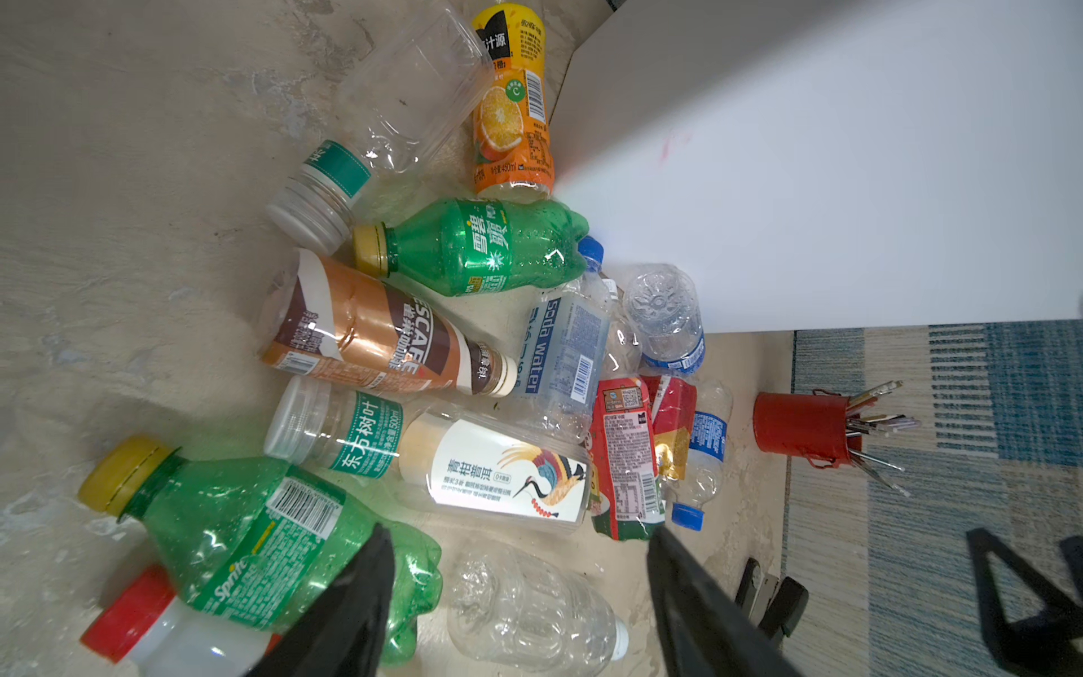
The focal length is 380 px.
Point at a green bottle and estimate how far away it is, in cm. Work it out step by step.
Pixel: (468, 245)
Opposite edges: (355, 247), (576, 247)
Size in the image = 576 − 355 = 221 px
True size ≈ 14.4 cm
Distance from the camera = focal length × true size / size in the image = 380 × 14.4 / 221 = 24.8 cm
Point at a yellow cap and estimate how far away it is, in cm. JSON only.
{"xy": [130, 464], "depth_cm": 15.8}
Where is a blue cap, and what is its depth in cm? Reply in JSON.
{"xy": [686, 518], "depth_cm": 40.1}
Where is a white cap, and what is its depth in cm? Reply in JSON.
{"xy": [306, 398], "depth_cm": 18.7}
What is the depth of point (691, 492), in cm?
40.0
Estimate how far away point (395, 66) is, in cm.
21.5
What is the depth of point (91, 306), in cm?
17.6
